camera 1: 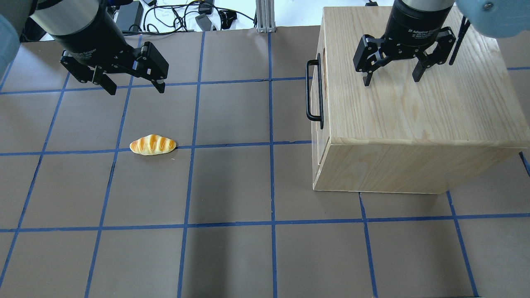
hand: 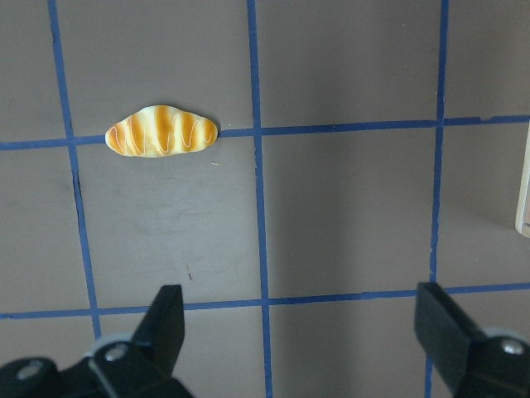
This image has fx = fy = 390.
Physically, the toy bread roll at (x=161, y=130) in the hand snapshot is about 13 cm in length.
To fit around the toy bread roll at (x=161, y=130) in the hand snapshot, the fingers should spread 6 cm.
